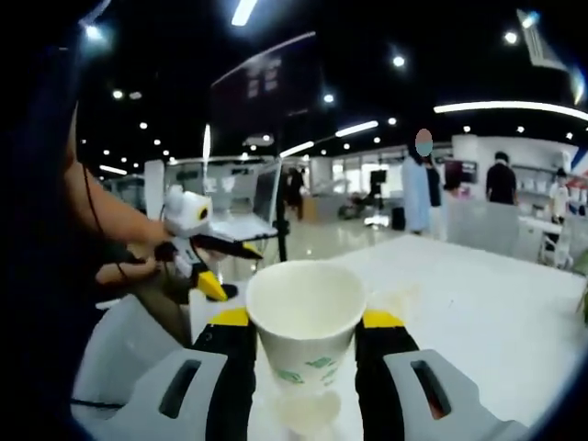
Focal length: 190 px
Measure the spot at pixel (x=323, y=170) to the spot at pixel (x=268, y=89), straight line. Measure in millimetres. 5049 millimetres
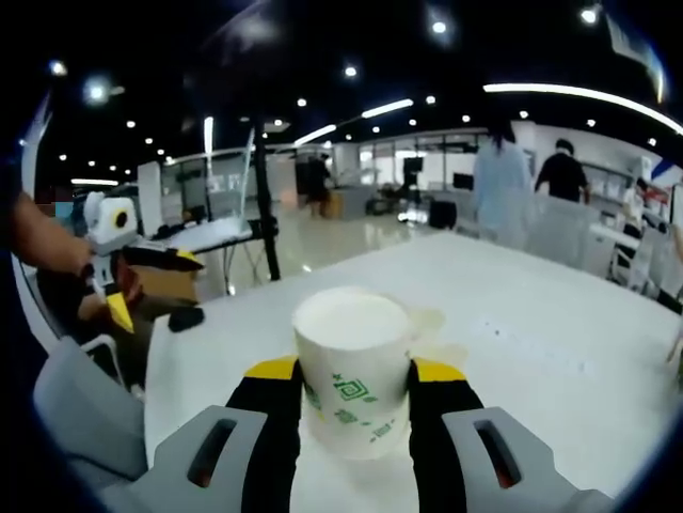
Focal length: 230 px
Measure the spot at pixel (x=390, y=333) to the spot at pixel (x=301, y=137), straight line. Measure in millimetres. 6020 millimetres
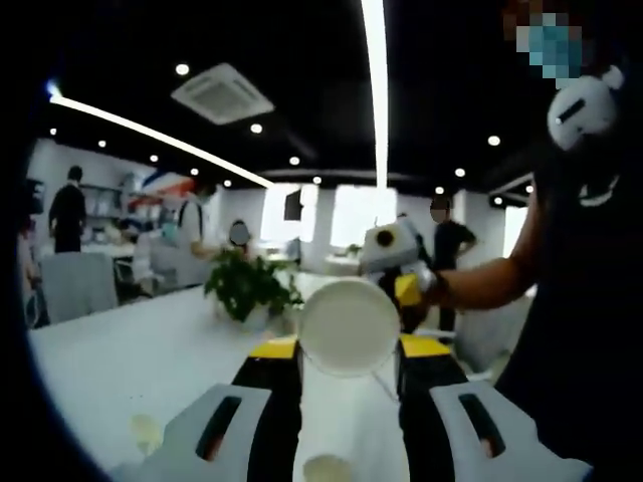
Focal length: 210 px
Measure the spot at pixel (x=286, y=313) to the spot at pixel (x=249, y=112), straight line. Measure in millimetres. 2259 millimetres
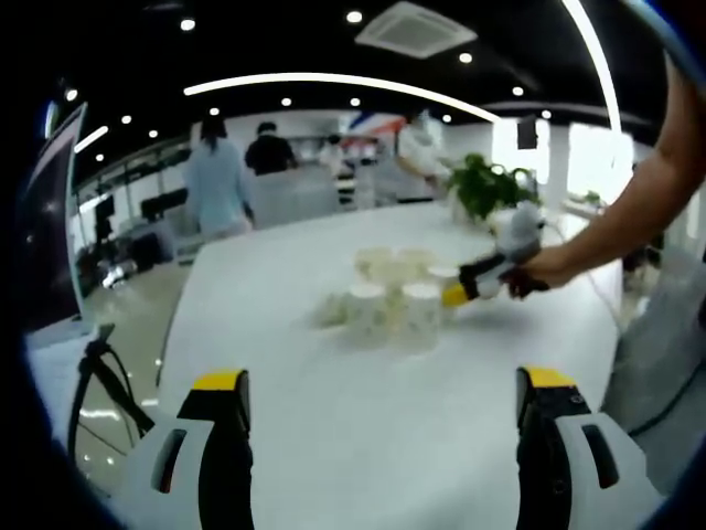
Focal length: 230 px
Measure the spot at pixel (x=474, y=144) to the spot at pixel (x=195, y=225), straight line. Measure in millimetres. 6257 millimetres
